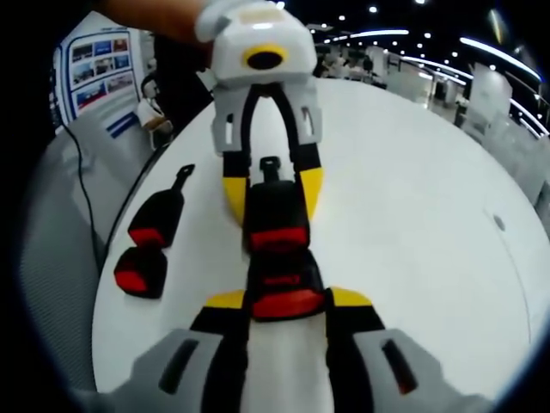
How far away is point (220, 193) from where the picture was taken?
212 mm

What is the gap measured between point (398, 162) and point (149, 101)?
131.9cm

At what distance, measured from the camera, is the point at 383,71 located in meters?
3.350

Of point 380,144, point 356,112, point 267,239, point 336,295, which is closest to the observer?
point 336,295

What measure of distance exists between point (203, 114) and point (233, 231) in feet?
1.696

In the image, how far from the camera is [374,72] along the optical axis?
11.354 ft

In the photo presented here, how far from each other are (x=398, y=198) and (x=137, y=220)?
0.299 meters

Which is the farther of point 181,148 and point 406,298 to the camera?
point 181,148

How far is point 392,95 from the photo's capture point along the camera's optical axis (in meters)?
0.789

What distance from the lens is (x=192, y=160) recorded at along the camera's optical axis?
0.913ft

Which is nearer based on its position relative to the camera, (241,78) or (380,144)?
(241,78)

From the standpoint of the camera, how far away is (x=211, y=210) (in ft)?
0.632

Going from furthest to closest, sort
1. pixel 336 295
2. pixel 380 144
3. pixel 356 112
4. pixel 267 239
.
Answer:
pixel 356 112 → pixel 380 144 → pixel 267 239 → pixel 336 295

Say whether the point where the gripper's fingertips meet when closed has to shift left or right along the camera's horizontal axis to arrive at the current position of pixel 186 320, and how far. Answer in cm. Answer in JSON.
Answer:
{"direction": "left", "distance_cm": 7.8}

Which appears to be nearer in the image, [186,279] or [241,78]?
[241,78]

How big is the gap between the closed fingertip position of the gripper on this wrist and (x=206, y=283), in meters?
0.066

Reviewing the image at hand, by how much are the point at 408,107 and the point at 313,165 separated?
0.846 metres

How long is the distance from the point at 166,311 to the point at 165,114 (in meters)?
1.218

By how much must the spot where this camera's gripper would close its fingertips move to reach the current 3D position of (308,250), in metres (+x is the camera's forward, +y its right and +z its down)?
(0.007, 0.016, -0.032)

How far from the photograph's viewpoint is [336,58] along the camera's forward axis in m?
3.617

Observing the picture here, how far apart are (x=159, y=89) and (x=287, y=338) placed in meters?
1.180

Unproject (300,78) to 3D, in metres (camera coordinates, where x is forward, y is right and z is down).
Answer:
(0.112, 0.015, -0.101)

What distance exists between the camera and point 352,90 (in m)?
0.748

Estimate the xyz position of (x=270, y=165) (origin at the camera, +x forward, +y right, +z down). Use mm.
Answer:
(219, -13, -56)

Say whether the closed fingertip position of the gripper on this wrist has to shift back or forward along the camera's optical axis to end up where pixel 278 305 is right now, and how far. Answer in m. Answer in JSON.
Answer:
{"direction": "back", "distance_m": 0.028}

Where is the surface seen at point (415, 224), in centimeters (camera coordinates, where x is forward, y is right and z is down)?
(16.2, 15.0, 1.5)

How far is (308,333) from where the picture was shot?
4.15 inches
